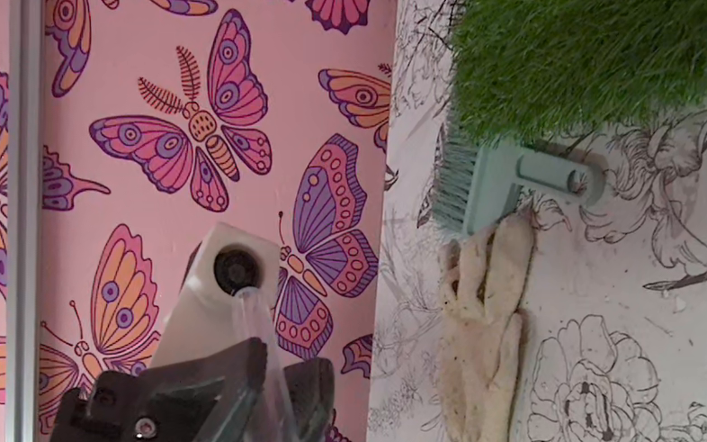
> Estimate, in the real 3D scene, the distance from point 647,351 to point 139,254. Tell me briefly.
I get 56.2 cm.
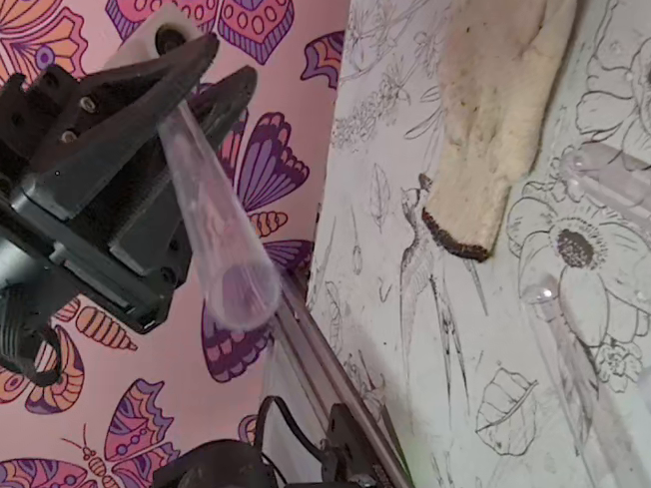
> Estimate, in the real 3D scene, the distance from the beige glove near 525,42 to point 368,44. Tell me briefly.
I get 22.4 cm.
